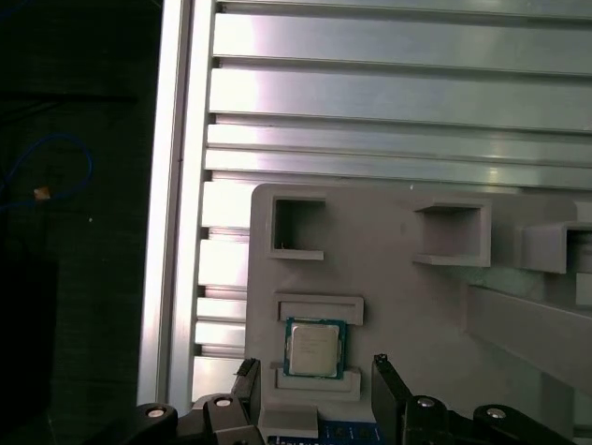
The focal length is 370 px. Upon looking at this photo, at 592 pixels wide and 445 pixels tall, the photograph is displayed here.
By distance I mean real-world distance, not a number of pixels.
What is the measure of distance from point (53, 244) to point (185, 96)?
3.551 feet

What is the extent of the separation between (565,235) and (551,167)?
0.070 meters

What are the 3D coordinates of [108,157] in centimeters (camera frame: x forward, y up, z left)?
(112.1, 19.7, 57.0)

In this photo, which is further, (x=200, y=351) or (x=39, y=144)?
(x=39, y=144)

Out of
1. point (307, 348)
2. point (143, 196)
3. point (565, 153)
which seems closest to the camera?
point (307, 348)

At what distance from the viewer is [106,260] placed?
43.49 inches

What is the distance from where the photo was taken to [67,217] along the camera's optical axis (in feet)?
3.653

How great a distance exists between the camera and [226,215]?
255 millimetres

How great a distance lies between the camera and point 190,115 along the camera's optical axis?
0.258 m

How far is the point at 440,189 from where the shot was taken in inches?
10.00

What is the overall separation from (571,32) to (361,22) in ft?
0.479

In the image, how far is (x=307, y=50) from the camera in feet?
0.848

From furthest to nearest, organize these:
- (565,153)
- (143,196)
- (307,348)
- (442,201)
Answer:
(143,196) → (565,153) → (307,348) → (442,201)

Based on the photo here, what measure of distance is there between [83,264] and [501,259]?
3.819ft

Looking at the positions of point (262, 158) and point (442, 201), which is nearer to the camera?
point (442, 201)

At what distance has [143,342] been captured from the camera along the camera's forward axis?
25.1cm

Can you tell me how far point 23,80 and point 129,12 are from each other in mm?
387

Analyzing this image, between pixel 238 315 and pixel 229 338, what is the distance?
0.017 meters

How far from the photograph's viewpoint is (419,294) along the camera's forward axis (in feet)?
0.798

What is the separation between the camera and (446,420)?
98 millimetres

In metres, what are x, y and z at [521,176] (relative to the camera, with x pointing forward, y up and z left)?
(0.253, 0.032, -0.155)

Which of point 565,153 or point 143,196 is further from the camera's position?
point 143,196

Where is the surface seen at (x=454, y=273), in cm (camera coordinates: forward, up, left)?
(24.3, -3.3, -10.5)
